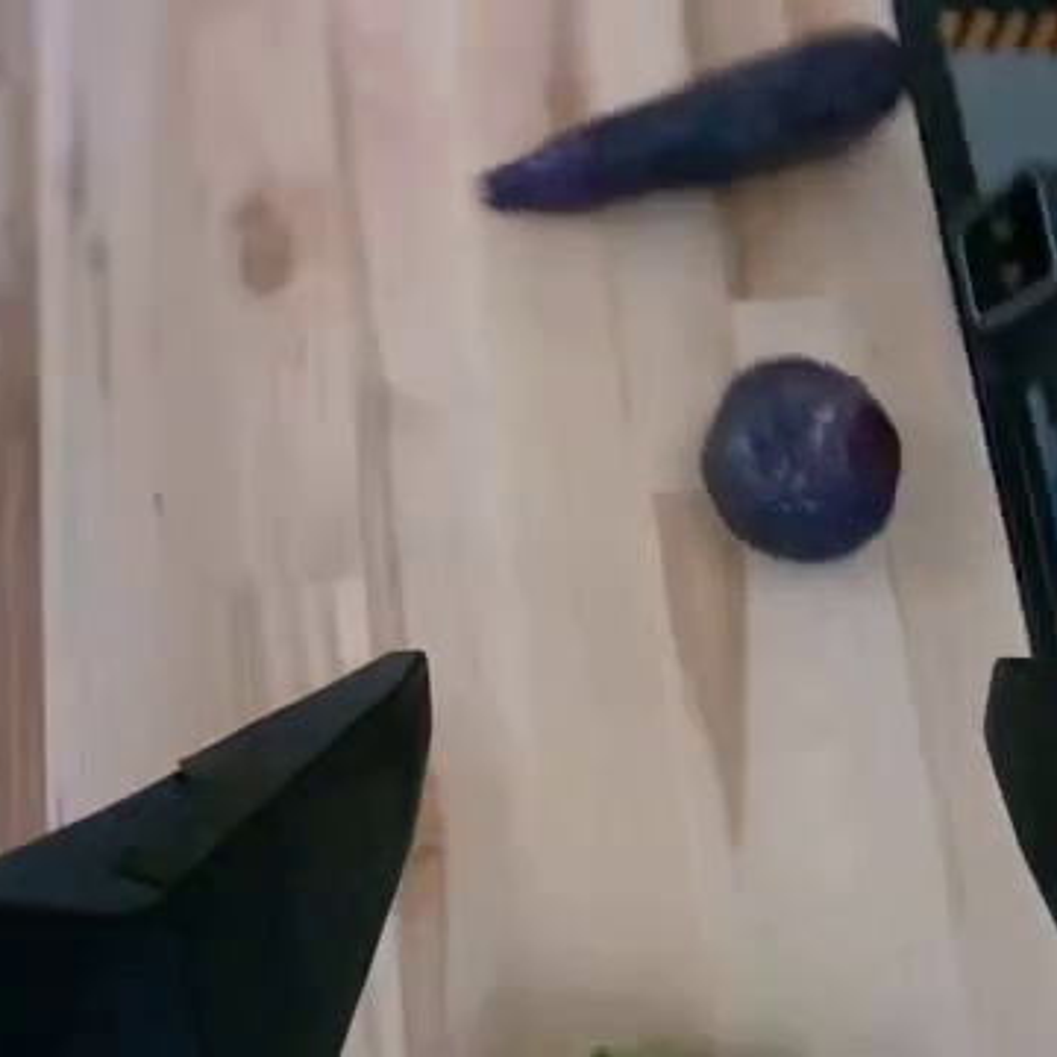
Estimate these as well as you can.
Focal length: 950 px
Should the camera pan left to bring the aubergine to the centre of the shot?
Answer:
no
If you pan a magnifier upward starting at the photo's bottom edge, which of the aubergine or the round purple fruit seen at (803,459) does it pass over first?
Answer:
the round purple fruit
Suppose a haze effect is added that grows stronger toward the top of the picture; which of the round purple fruit seen at (803,459) or the aubergine looks hazier?
Answer:
the aubergine
I want a half-size crop that includes the aubergine. Which half do I discard, right or left?
Answer:
left
